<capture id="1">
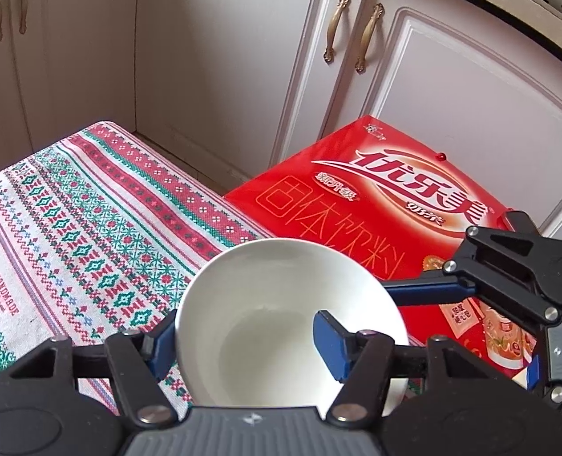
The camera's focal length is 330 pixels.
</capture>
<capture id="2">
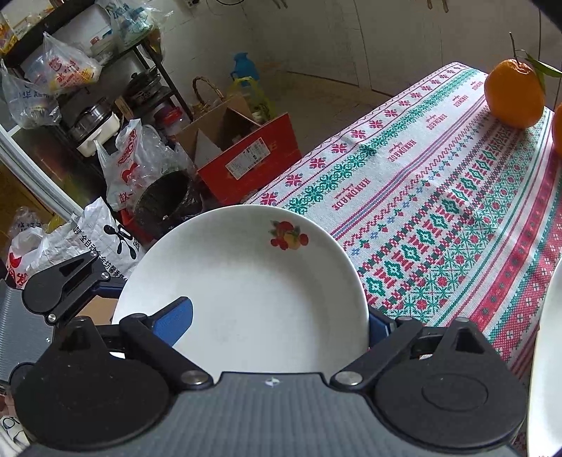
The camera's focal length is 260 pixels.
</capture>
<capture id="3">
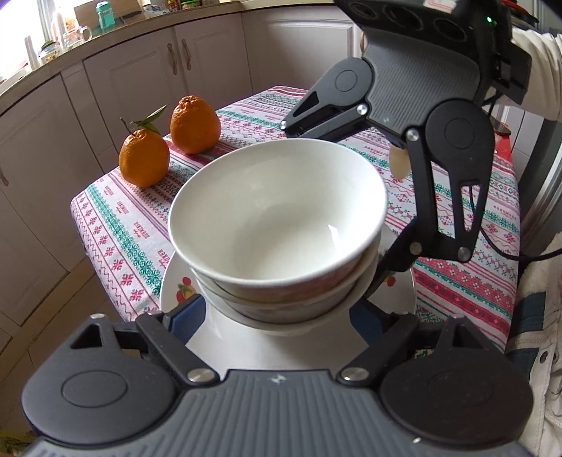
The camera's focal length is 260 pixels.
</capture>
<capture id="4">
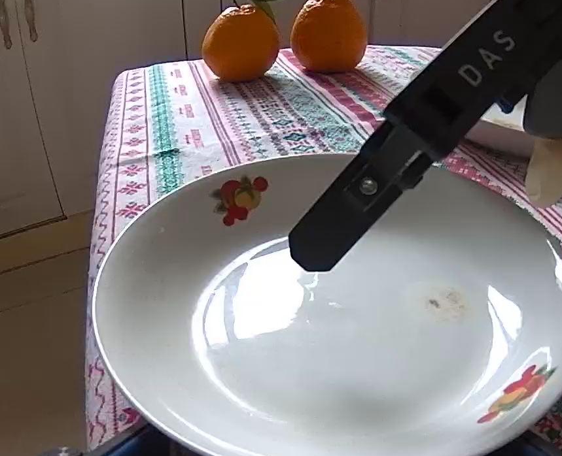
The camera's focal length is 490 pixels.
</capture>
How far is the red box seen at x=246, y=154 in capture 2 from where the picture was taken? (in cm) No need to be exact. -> 70cm.
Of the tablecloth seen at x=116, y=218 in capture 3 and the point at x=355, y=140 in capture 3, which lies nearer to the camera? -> The tablecloth seen at x=116, y=218 in capture 3.
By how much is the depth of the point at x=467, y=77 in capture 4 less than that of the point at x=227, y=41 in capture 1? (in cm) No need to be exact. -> 54cm.
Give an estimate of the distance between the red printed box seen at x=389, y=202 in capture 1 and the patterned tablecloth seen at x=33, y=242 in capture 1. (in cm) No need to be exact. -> 33cm.
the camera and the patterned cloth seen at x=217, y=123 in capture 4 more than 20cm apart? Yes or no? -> Yes.
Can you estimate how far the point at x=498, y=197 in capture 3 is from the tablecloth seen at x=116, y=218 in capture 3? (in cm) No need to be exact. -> 53cm.
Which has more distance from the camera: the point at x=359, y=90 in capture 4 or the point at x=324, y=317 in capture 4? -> The point at x=359, y=90 in capture 4.
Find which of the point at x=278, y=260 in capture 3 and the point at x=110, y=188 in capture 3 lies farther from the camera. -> The point at x=110, y=188 in capture 3.
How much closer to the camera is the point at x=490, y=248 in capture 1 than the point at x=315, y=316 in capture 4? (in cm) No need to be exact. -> 3cm.
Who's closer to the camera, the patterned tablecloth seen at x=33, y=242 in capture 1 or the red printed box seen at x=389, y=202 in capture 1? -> The patterned tablecloth.
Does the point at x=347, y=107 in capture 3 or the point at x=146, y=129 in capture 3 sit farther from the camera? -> The point at x=146, y=129 in capture 3.
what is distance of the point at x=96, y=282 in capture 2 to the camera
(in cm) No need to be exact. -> 18cm.
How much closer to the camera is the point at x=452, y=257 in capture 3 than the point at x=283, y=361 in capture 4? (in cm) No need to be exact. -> 5cm.
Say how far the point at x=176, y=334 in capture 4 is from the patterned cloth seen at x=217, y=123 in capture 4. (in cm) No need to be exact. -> 24cm.
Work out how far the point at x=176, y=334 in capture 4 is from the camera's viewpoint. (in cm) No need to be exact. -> 18cm.
